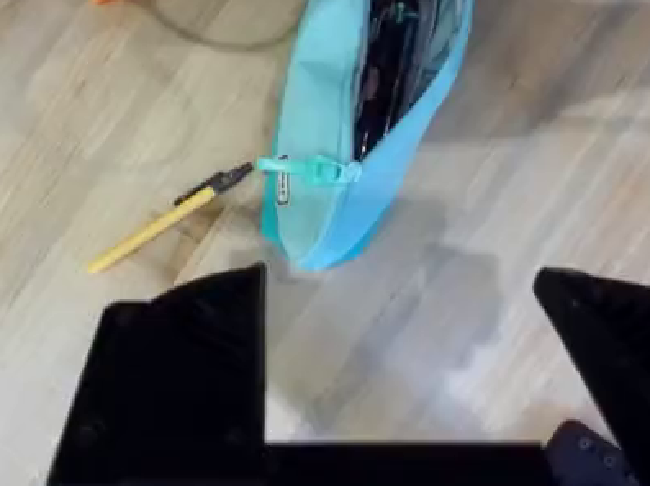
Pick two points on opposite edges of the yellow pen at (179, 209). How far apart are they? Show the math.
Real span ≈ 14.4 cm
Opposite edges: (88, 268), (249, 164)
Apparent span = √((249 - 88)² + (268 - 164)²) = 192 px
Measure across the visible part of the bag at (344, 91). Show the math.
Real span ≈ 9.7 cm
Opposite edges: (288, 74), (430, 118)
Apparent span = √((430 - 288)² + (118 - 74)²) = 149 px
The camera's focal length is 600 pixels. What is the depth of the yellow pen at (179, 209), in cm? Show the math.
Distance = focal length · real span / apparent span = 600 · 14.4 / 192 = 45.0 cm
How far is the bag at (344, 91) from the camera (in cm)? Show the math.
Distance = focal length · real span / apparent span = 600 · 9.7 / 149 = 39.1 cm
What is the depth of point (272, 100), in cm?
44.9
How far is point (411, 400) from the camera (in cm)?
43.2
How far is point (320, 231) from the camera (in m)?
0.37
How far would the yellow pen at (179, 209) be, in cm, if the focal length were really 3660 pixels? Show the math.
Distance = focal length · real span / apparent span = 3660 · 14.4 / 192 = 274.5 cm
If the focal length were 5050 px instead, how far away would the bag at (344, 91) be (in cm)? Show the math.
Distance = focal length · real span / apparent span = 5050 · 9.7 / 149 = 328.8 cm
